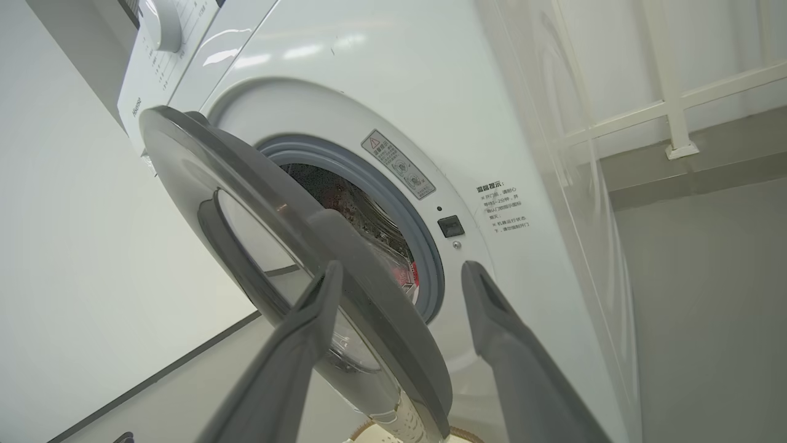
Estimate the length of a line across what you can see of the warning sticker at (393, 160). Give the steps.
Real span ≈ 7.8 cm
Edges: (367, 136), (429, 194)
Span in pixels = sqrt((429 - 367)^2 + (194 - 136)^2) = 85 px
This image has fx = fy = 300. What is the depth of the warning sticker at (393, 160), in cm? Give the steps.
Depth = focal length * real span / span in pixels = 300 * 7.8 / 85 = 27.5 cm
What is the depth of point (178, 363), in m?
1.360
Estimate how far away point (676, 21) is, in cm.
57.7
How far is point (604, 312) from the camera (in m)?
0.290
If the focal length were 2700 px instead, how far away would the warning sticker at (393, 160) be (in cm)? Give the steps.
Depth = focal length * real span / span in pixels = 2700 * 7.8 / 85 = 247.8 cm
